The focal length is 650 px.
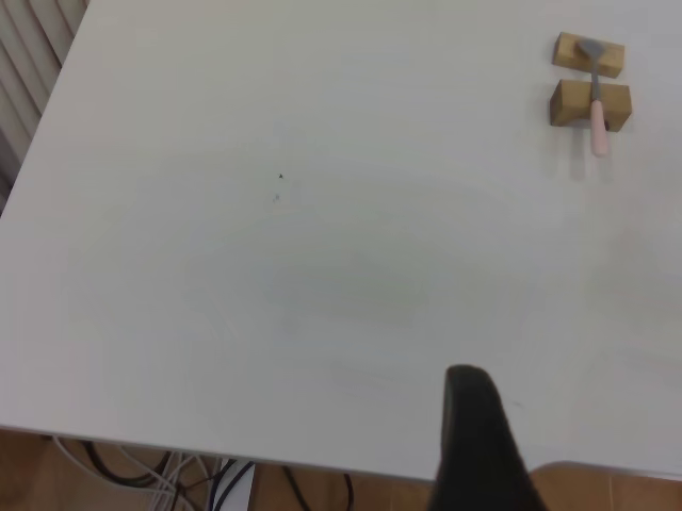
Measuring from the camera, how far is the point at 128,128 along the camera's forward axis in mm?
575

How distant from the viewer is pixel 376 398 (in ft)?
1.562

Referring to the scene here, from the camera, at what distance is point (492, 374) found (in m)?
0.488

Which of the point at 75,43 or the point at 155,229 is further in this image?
the point at 75,43

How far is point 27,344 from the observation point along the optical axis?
1.582 ft

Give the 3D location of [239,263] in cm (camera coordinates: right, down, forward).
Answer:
(-8.7, 0.0, 51.9)

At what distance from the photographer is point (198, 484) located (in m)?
1.219

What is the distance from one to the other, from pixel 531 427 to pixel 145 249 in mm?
324

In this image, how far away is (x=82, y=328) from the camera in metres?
0.490

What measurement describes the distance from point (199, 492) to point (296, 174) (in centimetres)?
85.4

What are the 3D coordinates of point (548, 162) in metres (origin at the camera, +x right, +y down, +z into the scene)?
(0.176, -0.089, 0.577)

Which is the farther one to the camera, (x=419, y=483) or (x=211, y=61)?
(x=211, y=61)

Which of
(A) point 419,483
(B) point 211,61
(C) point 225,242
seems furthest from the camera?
(B) point 211,61

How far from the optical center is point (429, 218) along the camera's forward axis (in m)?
0.546

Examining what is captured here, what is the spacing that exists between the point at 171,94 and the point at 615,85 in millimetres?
396

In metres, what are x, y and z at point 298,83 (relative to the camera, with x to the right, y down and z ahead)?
(-0.046, -0.167, 0.606)

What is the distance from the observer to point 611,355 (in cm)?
49.9

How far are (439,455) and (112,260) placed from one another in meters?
0.290

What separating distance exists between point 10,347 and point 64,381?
0.050 m

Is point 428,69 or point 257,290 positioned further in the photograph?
point 428,69

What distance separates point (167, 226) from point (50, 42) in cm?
35.6

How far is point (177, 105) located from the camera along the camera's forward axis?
0.588m

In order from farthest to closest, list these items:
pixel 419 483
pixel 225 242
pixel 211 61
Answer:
pixel 211 61 > pixel 225 242 > pixel 419 483
